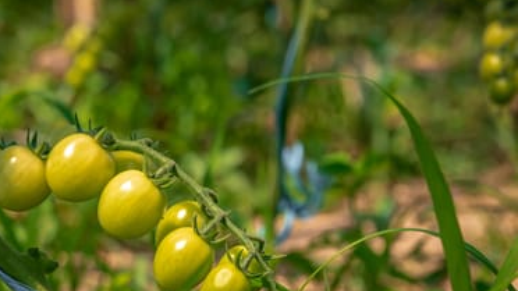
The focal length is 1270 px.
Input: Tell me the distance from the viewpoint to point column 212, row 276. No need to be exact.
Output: 57 cm
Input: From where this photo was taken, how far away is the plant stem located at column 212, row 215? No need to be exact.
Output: 58 cm
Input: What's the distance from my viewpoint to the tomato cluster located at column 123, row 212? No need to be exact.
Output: 57 cm
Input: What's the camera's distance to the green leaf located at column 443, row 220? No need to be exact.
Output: 59 cm
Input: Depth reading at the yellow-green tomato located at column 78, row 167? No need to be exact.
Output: 57 cm
